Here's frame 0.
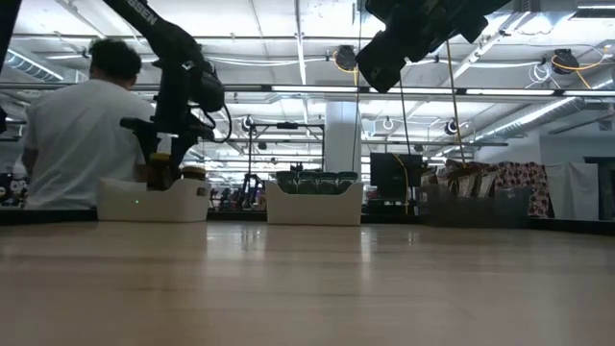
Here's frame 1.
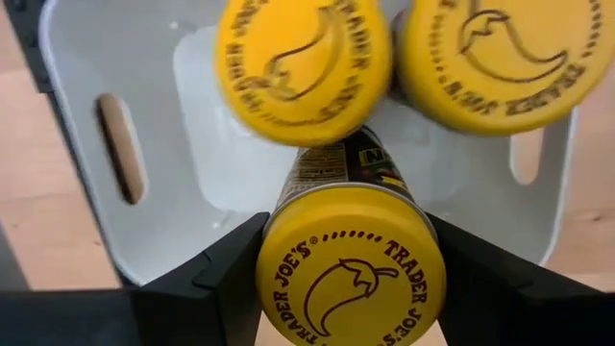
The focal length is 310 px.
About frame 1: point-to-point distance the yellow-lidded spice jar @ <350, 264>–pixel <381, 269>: 7 millimeters.
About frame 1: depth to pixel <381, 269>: 73 millimeters.
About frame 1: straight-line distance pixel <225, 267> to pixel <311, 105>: 43 millimeters.
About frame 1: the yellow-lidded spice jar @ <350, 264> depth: 73 millimeters.
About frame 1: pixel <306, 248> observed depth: 73 millimeters.
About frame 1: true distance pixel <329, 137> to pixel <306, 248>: 29 millimeters.
